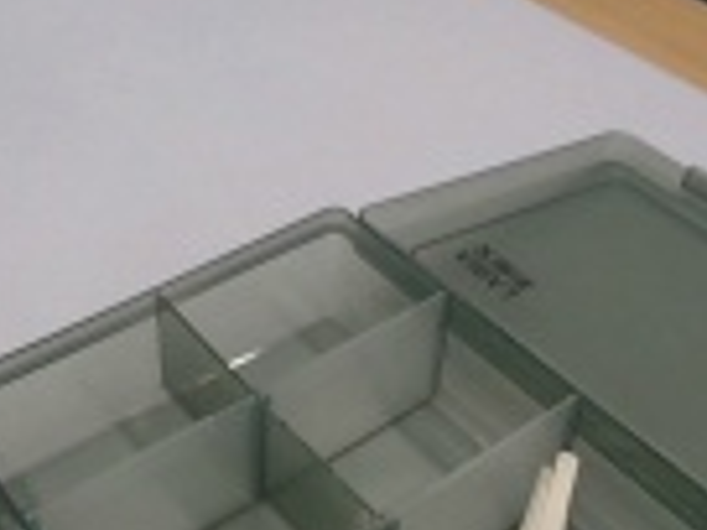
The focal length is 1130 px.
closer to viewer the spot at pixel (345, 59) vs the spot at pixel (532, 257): The spot at pixel (532, 257)
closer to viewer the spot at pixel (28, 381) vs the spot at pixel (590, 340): The spot at pixel (28, 381)
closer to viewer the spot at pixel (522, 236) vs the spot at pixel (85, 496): The spot at pixel (85, 496)
